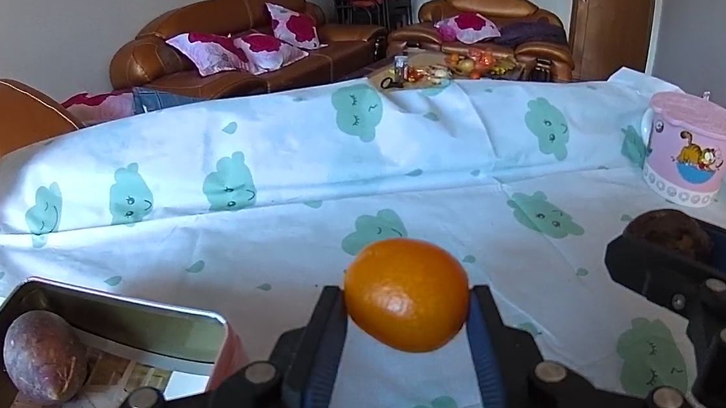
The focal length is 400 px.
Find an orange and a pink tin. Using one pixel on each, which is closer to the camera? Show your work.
Orange: at (404, 286), depth ≈ 11.0 cm
Pink tin: at (691, 136), depth ≈ 27.9 cm
Depths: 11.0 < 27.9
Closer to the camera: orange
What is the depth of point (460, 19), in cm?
316.1
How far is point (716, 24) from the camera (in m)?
2.139
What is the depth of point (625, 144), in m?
0.381
